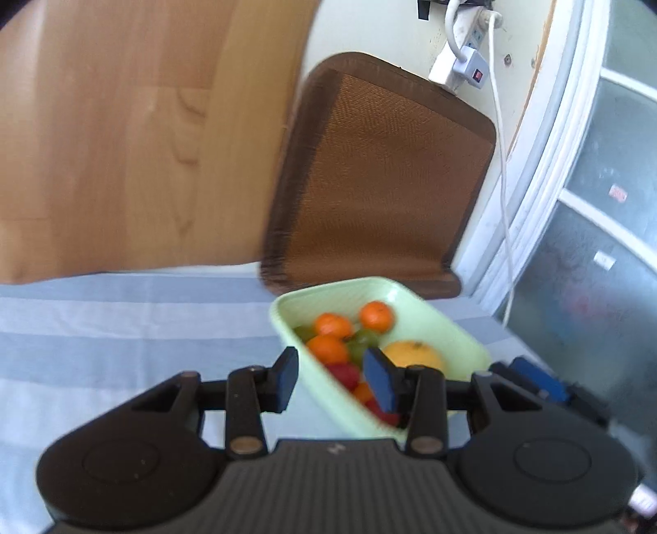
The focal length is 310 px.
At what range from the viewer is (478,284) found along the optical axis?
63.1 centimetres

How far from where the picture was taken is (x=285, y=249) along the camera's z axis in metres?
0.404

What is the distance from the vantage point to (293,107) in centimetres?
29.5

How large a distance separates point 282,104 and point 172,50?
142 mm

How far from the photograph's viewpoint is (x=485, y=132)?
0.423 metres

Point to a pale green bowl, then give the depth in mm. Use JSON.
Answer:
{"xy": [447, 328], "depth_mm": 317}

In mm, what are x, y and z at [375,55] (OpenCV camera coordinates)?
(48, -279, 298)

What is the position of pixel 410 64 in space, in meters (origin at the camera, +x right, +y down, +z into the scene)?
(0.098, -0.288, 0.321)

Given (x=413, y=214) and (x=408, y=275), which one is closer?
(x=413, y=214)

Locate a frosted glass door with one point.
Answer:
(595, 246)

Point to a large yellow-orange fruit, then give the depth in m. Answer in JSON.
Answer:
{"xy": [413, 355], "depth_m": 0.243}

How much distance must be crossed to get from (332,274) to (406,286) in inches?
4.85

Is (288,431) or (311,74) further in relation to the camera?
(311,74)

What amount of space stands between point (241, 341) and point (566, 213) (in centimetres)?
56.5

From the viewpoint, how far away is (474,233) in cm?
59.4

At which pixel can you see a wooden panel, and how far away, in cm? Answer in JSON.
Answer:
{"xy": [122, 143], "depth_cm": 24.0}

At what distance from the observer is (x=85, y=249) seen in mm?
275

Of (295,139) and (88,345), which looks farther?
(295,139)

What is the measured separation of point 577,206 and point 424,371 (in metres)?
0.533

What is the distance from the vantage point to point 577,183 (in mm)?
406

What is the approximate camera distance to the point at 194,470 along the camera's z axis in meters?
0.050
